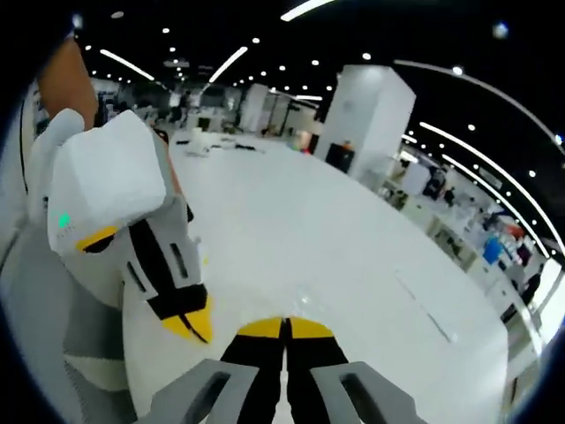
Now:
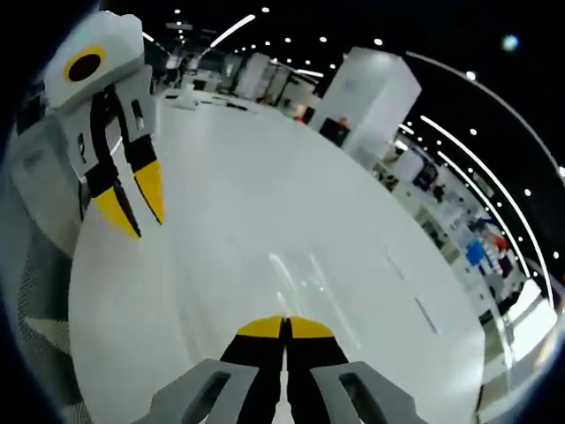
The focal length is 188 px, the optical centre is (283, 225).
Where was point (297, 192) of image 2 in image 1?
[310, 231]
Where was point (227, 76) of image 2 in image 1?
[229, 110]
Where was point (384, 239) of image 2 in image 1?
[394, 262]
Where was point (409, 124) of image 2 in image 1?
[410, 133]
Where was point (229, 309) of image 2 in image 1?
hidden
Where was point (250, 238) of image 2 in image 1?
[273, 281]
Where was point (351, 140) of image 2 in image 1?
[357, 163]
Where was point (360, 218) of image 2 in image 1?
[370, 246]
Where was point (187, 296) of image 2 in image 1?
[228, 333]
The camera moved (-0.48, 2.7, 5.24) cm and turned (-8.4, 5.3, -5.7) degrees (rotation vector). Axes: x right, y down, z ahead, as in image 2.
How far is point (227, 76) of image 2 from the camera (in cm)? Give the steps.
Same point in image 1: (229, 110)
Lens distortion: too large to triangulate
Depth by eye ≈ 350.7 cm
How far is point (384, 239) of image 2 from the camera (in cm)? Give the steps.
Same point in image 1: (394, 262)
Lens distortion: too large to triangulate
Depth by eye ≈ 46.1 cm
